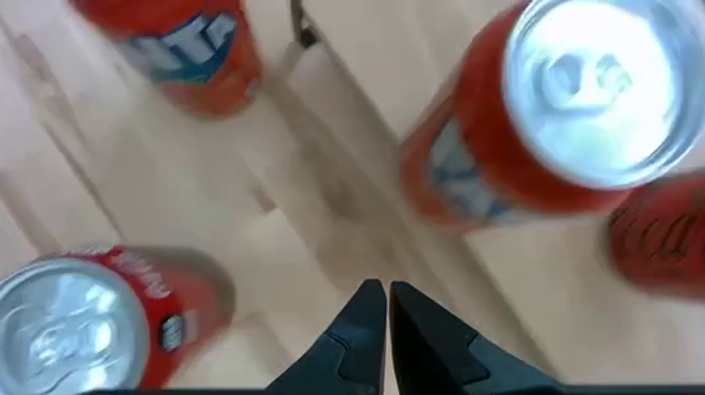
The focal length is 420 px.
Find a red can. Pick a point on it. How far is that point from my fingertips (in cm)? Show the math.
Where the fingertips would meet: pixel (396, 302), depth: about 10.9 cm
Red can: pixel (691, 226), depth: about 17.0 cm
Ahead = object depth - fingertip depth = 17.0 - 10.9 = 6.1 cm
Right of the fingertips: about 12.6 cm
Down from the fingertips: about -2.0 cm
Straight-line distance = sqrt(ahead^2 + right^2 + down^2) = sqrt(6.1^2 + 12.6^2 + (-2.0)^2) = 14.1 cm
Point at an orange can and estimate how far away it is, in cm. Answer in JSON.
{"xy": [182, 38], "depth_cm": 16.4}
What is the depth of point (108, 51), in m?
0.258
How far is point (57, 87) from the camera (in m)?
0.255
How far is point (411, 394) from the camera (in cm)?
8.3
